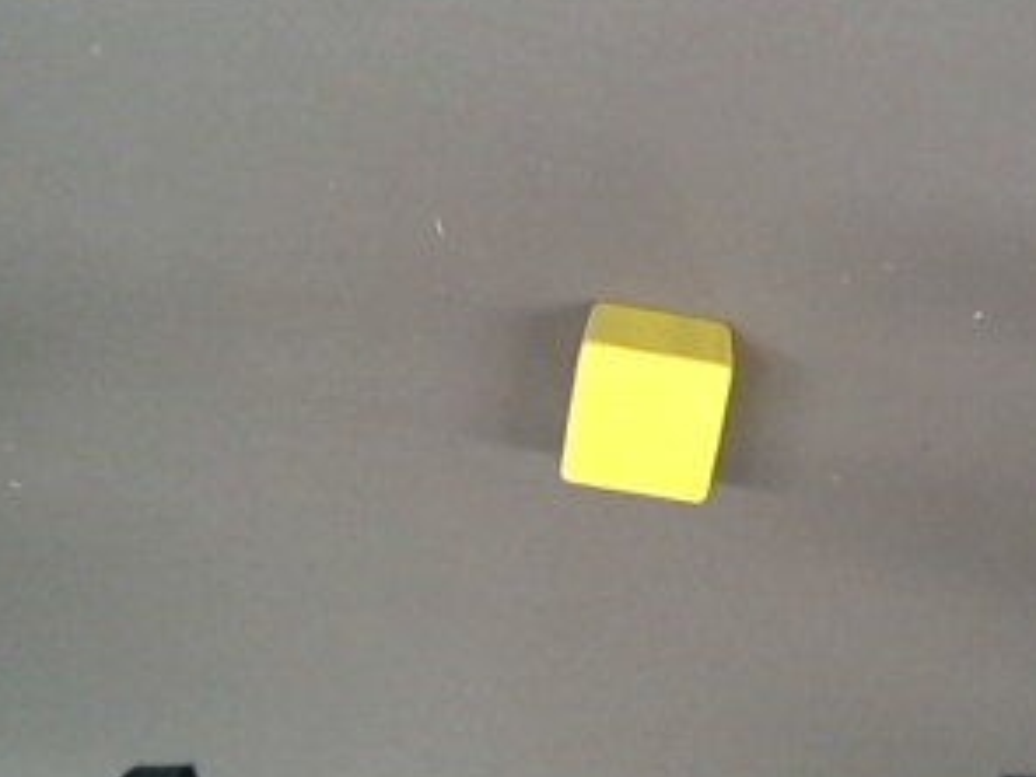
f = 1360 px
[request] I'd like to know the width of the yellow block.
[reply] 0.050 metres.
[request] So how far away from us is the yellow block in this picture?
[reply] 0.441 metres.
